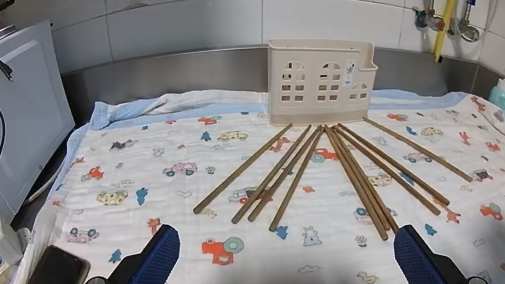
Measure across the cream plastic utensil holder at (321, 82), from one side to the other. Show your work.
Real size ≈ 15.5 cm
Opposite edges: (322, 39), (322, 123)
Size in pixels = 123 − 39 = 84 px
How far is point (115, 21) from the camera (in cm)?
41.6
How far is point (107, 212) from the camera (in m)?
0.287
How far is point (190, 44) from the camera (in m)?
0.491
